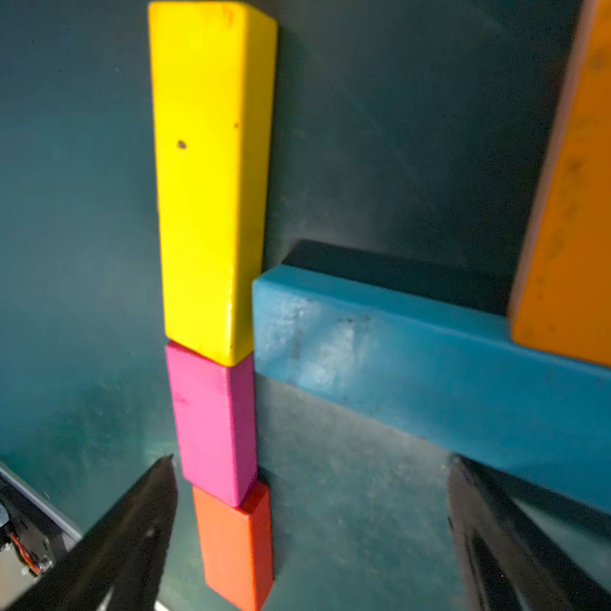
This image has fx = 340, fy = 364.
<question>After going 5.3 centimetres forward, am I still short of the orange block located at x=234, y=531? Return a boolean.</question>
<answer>False</answer>
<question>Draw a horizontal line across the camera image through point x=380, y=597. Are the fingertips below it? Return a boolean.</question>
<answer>False</answer>
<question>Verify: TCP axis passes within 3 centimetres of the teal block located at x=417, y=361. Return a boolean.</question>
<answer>False</answer>
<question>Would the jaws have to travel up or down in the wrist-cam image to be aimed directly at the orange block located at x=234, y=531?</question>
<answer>Down</answer>
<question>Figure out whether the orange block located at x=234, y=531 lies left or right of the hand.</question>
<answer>Left</answer>
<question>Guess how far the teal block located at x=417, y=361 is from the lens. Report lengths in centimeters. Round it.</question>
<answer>About 8 centimetres</answer>
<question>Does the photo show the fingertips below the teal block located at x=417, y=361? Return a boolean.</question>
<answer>True</answer>
